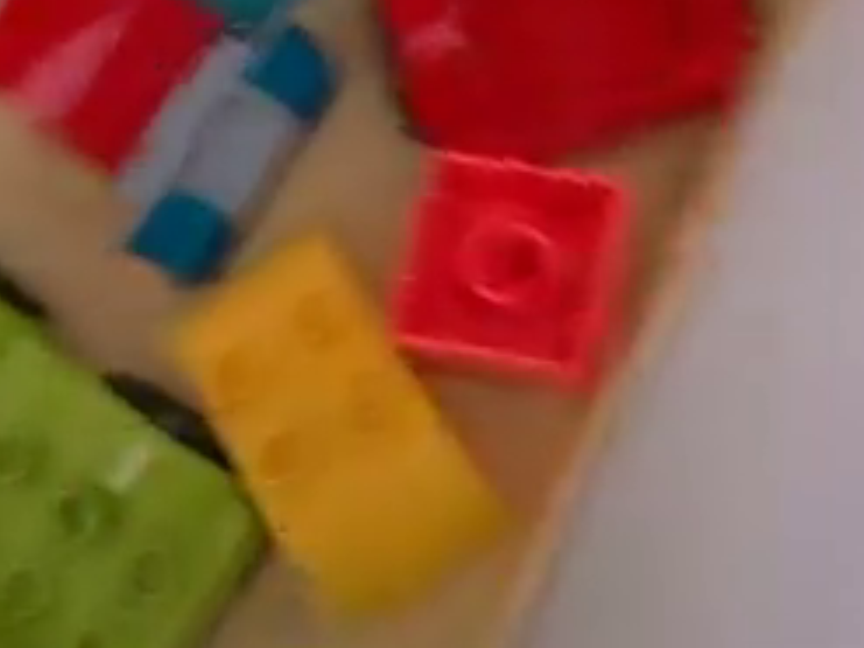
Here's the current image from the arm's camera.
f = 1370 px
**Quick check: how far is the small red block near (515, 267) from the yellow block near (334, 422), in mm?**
Approximately 37 mm.

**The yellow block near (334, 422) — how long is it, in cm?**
Maybe 6.0 cm.

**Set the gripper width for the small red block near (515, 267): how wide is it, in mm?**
Best guess: 34 mm.

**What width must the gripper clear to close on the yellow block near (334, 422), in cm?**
Close to 3.2 cm.

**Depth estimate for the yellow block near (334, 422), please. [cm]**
21.5 cm.

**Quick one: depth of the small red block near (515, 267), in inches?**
8.4 in, roughly.

